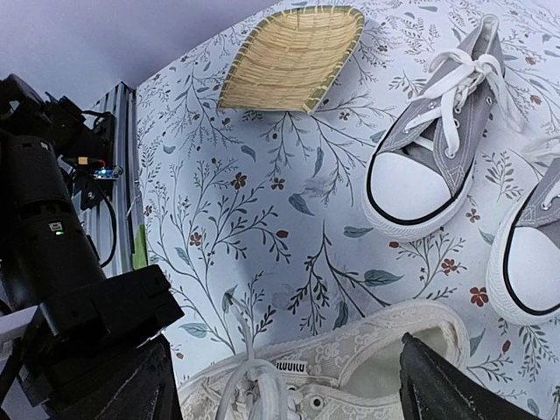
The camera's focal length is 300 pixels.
Should the gripper head right in the camera's view if it wants to get sideways closer to the shoe @ (418, 178)?
1: no
2: yes
Answer: 2
Which way does the shoe @ (418, 178) travel if it's shoved outward, away from the photo's middle, right or left?
1: left
2: right
Answer: 2
